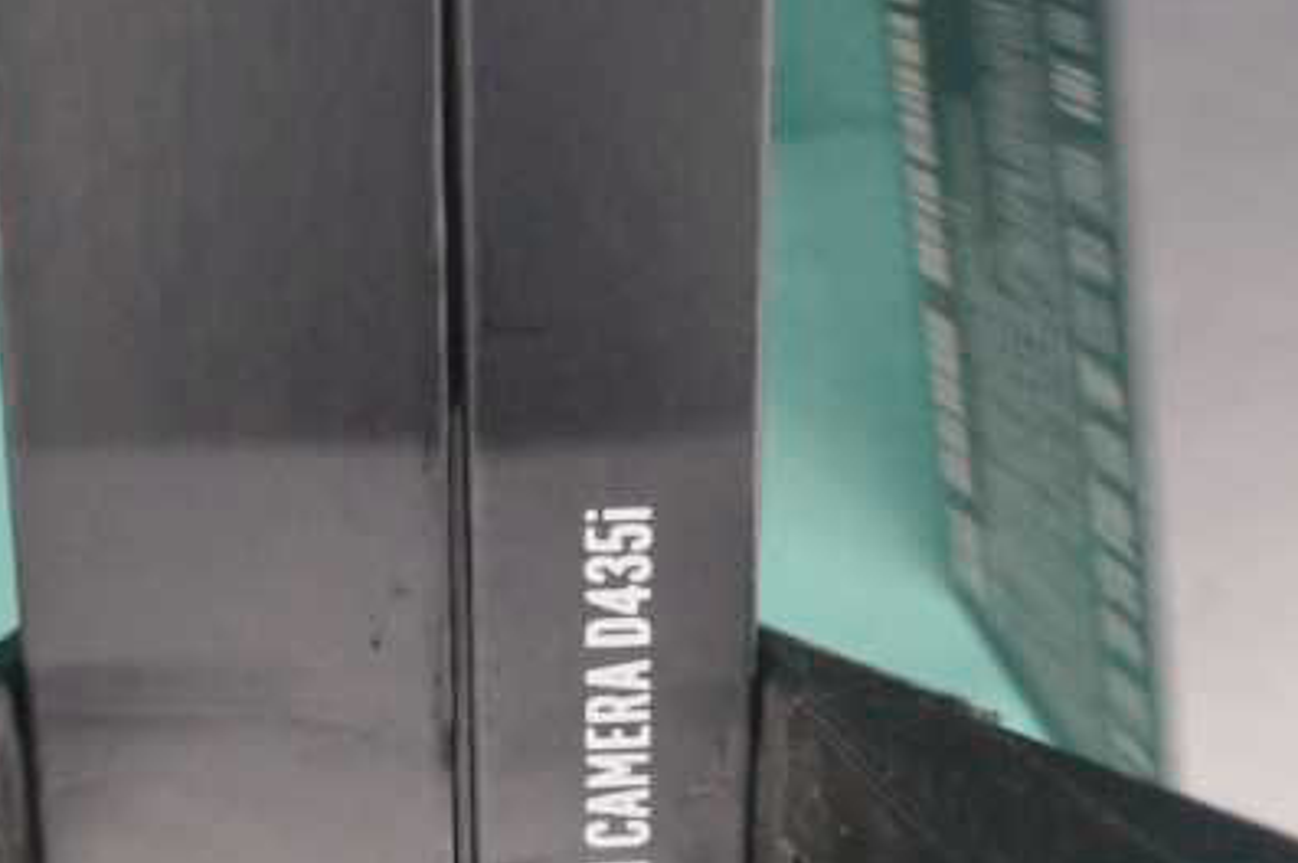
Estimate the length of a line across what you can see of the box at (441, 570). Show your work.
Physical size: about 5.1 cm
Endpoints: (21, 570), (756, 570)
Size in the image = 756 - 21 = 735 px
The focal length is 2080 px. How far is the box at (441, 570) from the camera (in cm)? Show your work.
Distance = focal length * physical size / size in the image = 2080 * 5.1 / 735 = 14.4 cm
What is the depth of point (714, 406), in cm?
14.2
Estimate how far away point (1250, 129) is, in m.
0.22
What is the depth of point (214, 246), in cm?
13.9
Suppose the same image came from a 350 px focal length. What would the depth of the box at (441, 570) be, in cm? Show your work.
Distance = focal length * physical size / size in the image = 350 * 5.1 / 735 = 2.4 cm
